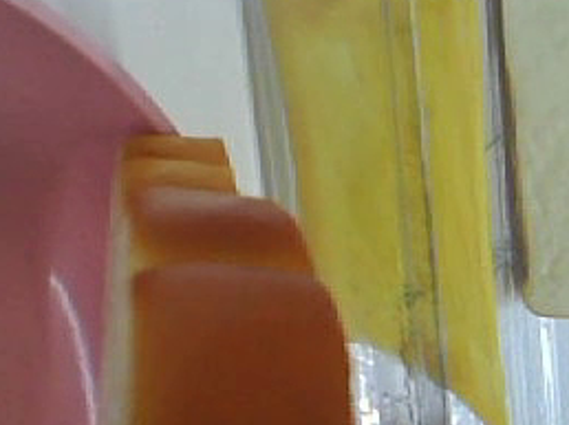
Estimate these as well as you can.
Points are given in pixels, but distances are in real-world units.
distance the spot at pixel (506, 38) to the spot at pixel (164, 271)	0.253 meters
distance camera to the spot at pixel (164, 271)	0.087 meters
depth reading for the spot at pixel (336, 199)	0.259 meters
